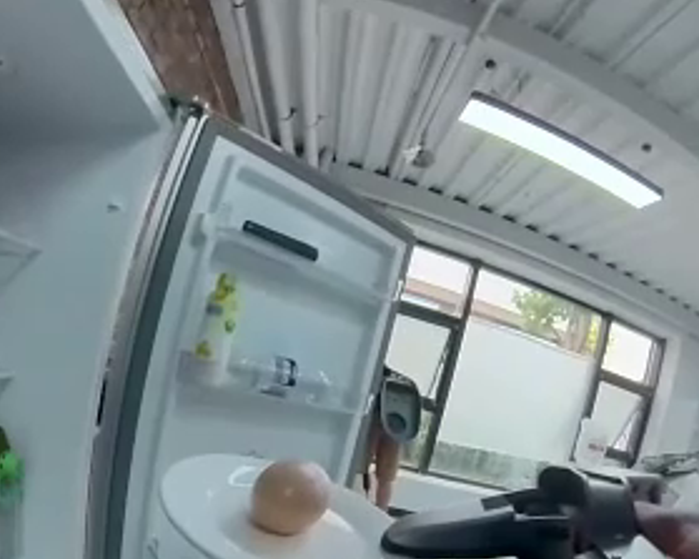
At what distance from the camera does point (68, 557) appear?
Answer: 43.0 cm
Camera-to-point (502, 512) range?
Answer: 17.3 cm
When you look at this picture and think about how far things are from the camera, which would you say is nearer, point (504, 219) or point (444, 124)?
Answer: point (444, 124)
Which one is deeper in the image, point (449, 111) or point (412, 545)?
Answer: point (449, 111)
